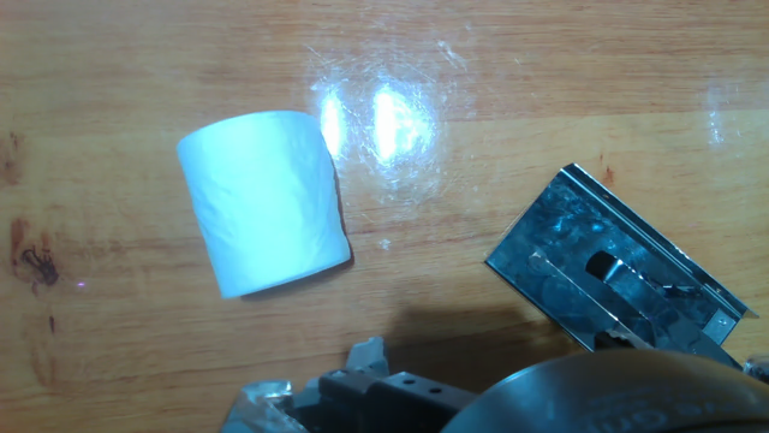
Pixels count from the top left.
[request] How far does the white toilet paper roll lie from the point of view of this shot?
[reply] It's roughly 34.7 cm from the lens.
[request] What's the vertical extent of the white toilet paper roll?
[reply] It stands 8.7 cm high.
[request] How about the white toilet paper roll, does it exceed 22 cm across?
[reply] No
